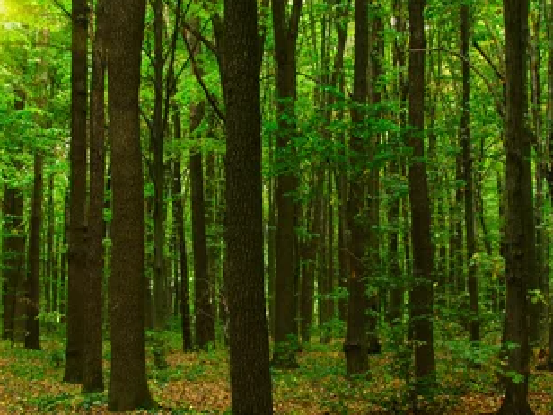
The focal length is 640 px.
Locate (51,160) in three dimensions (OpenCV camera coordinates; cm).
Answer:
(-845, -173, 2391)

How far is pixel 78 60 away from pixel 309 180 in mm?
10804

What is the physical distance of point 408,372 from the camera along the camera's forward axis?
388 inches

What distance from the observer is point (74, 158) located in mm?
13796

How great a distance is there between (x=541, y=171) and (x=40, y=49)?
16.6 meters

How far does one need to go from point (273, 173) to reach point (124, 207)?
440cm

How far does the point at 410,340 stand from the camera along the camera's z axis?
31.3 feet

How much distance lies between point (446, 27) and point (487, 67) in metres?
3.55

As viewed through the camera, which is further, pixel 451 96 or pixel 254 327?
pixel 451 96

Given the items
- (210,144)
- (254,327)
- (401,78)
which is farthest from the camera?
(401,78)

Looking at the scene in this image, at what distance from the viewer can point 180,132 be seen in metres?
25.1

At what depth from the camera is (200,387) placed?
13500mm

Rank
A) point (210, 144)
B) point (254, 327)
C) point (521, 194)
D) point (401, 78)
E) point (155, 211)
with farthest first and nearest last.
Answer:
point (401, 78)
point (210, 144)
point (155, 211)
point (521, 194)
point (254, 327)

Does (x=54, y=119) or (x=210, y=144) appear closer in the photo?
(x=210, y=144)

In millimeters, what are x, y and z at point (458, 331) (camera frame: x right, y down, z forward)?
(2804, 1921, 9971)

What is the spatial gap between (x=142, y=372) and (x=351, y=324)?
16.6ft

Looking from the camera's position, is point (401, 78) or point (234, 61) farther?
point (401, 78)

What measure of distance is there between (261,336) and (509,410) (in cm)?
515

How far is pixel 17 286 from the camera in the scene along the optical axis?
28.1 meters

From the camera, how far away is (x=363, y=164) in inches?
414

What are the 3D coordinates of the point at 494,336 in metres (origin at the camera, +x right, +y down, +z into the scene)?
(6.50, 3.88, 19.35)

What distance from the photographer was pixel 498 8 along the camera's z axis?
2008cm

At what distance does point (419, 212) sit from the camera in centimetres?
1083
